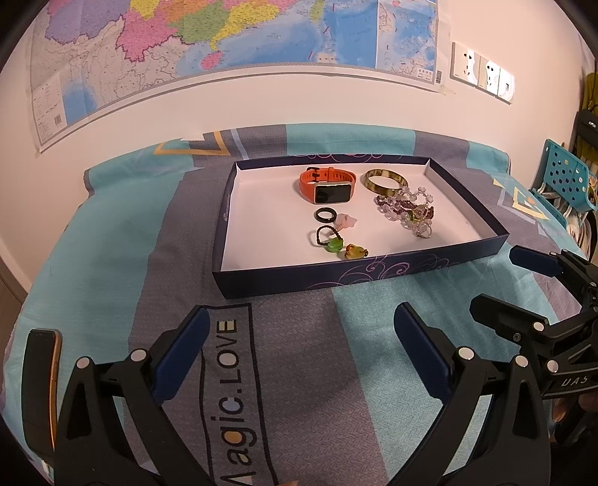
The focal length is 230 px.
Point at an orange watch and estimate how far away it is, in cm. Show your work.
Pixel: (326, 184)
Edges: (298, 185), (354, 185)
Apparent size = 354 − 298 = 56 px
Actual size ≈ 6.4 cm
Distance from the camera = focal length × actual size ÷ apparent size = 230 × 6.4 ÷ 56 = 26.3 cm
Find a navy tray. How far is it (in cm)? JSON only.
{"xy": [374, 271], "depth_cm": 17.2}
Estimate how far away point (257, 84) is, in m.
0.31
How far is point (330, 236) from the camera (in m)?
0.22
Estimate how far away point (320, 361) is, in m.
0.14
